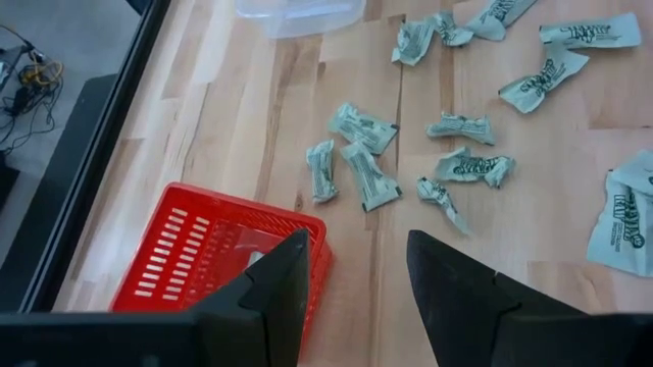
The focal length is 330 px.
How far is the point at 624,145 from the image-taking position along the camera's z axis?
21.4cm

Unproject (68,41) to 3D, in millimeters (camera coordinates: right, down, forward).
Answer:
(-1923, -1072, 2411)

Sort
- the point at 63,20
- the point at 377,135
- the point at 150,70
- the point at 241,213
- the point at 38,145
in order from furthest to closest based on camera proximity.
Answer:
the point at 63,20 → the point at 38,145 → the point at 150,70 → the point at 377,135 → the point at 241,213

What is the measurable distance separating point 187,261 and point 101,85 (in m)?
2.328

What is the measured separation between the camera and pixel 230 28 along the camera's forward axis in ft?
1.369

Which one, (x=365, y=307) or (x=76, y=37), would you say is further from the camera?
(x=76, y=37)

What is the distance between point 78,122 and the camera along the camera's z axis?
6.553 feet

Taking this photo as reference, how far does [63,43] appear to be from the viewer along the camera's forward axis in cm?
242.6

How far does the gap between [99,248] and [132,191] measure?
6.9cm

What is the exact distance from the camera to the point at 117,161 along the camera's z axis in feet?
1.312

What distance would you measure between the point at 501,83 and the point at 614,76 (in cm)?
7.2

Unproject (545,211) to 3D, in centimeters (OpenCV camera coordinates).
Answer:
(14.3, 1.7, 21.7)

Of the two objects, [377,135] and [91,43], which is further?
[91,43]

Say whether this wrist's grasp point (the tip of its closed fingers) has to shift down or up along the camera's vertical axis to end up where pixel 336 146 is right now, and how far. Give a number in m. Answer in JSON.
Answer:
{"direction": "up", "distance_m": 0.055}

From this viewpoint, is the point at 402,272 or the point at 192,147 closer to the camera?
the point at 402,272

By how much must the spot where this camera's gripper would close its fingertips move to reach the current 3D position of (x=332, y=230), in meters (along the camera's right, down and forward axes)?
(-0.008, 0.017, 0.157)

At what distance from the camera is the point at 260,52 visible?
379 mm

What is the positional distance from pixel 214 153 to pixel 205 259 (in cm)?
11.2

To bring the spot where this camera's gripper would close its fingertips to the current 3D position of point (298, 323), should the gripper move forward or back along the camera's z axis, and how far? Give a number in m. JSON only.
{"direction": "back", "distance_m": 0.024}

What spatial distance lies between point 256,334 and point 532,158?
241 mm

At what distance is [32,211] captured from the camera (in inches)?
71.69

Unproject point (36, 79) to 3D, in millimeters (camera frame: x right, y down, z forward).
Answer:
(-2010, -737, 2242)

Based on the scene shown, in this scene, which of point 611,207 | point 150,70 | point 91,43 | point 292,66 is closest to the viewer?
point 611,207

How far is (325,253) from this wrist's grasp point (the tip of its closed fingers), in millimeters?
136

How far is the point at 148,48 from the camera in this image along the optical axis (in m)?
0.461

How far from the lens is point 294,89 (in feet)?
1.112

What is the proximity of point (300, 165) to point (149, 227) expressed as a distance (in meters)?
0.134
